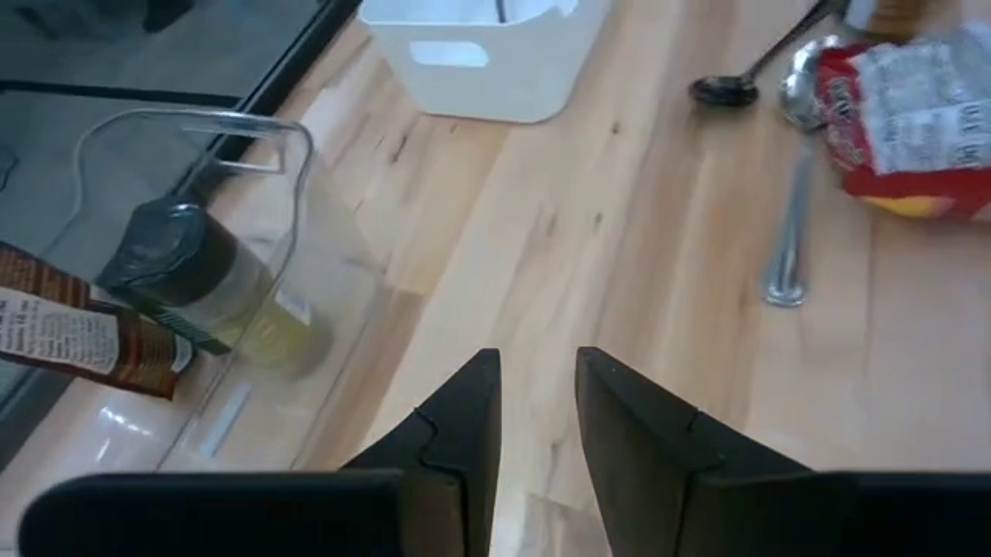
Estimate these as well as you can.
**Which of the packet at x=70, y=333 and the silver spoon at x=782, y=283 is closer to the fingertips of the robot arm?**
silver spoon

